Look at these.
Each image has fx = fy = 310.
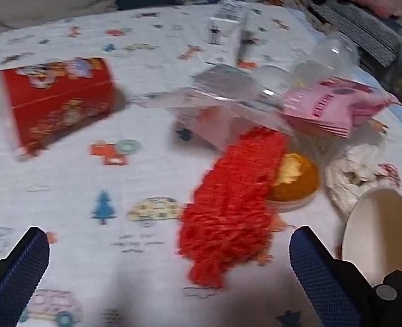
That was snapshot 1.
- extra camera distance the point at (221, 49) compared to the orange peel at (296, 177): 166 millimetres
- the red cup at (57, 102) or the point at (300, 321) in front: the point at (300, 321)
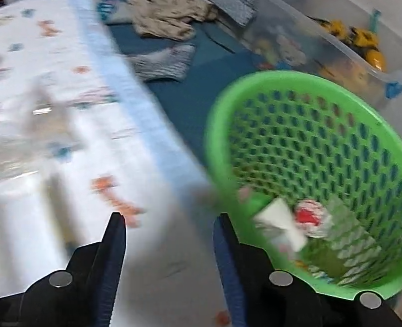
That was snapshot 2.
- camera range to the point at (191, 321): 186 millimetres
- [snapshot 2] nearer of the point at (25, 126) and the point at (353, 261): the point at (25, 126)
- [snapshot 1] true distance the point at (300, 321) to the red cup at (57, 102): 255 millimetres
